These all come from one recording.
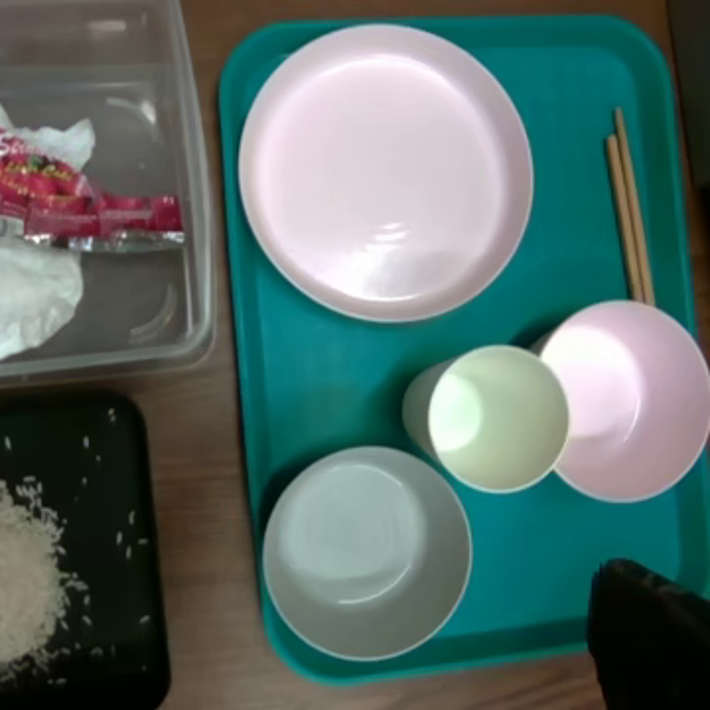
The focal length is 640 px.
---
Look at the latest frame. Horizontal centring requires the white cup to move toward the left.
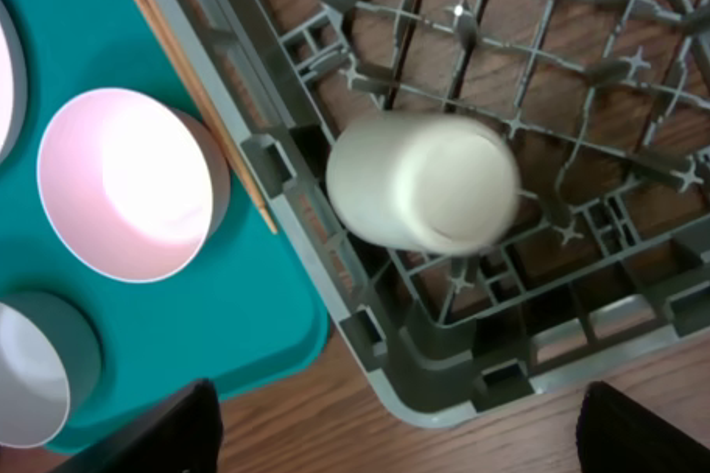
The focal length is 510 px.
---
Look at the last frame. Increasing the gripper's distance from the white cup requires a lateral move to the right.
